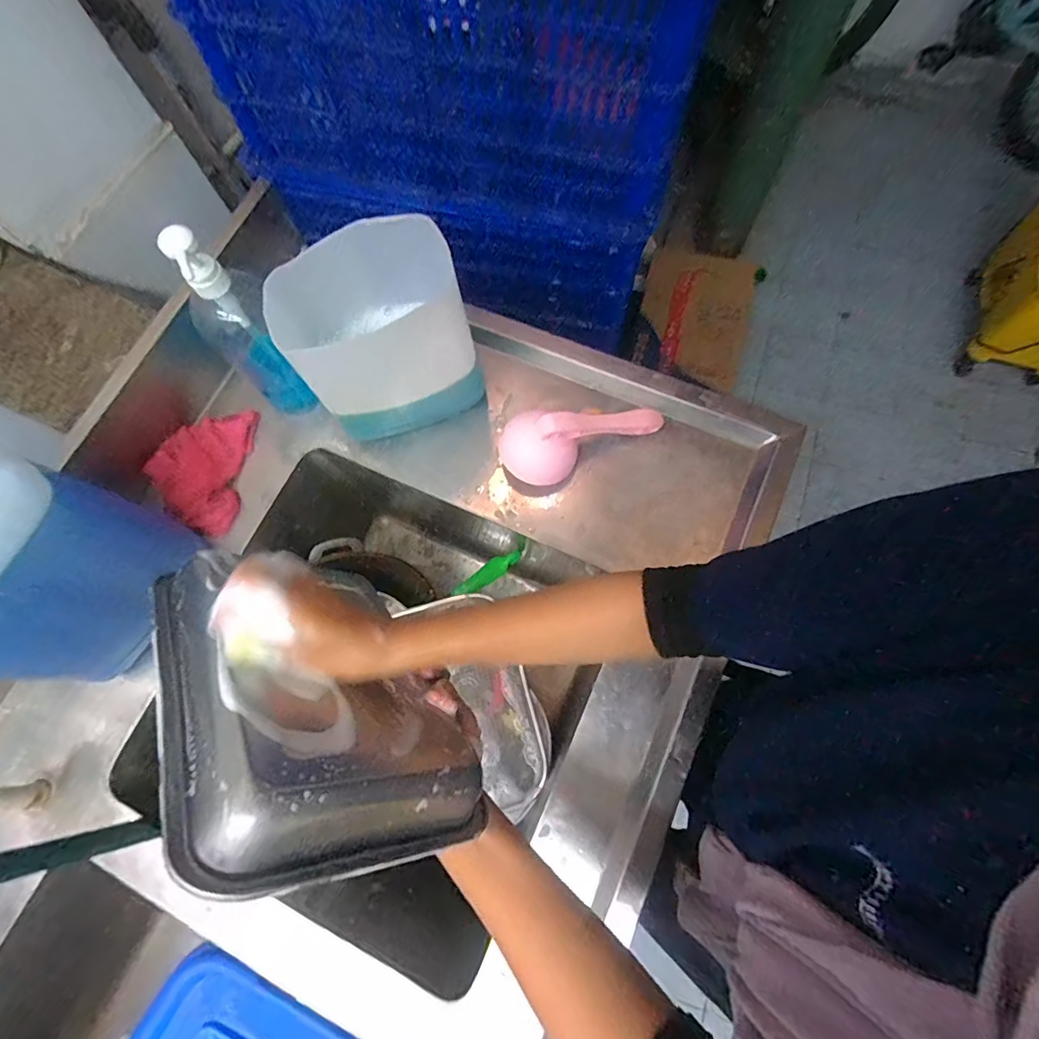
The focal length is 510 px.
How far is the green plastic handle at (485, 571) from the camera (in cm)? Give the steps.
Edges: (455, 596), (519, 549)
Physical span ≈ 12.1 cm
Apparent span = √((519 − 455)² + (596 − 549)²) = 79 px
Distance = focal length × physical span / apparent span = 510 × 12.1 / 79 = 78.1 cm
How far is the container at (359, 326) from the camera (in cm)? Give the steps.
Edges: (341, 227), (398, 434)
Physical span ≈ 24.8 cm
Apparent span = √((398 − 341)² + (434 − 227)²) = 215 px
Distance = focal length × physical span / apparent span = 510 × 24.8 / 215 = 58.8 cm
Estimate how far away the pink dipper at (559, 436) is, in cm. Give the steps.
Edges: (501, 433), (660, 430)
Physical span ≈ 19.4 cm
Apparent span = √((660 − 501)² + (433 − 430)²) = 159 px
Distance = focal length × physical span / apparent span = 510 × 19.4 / 159 = 62.2 cm
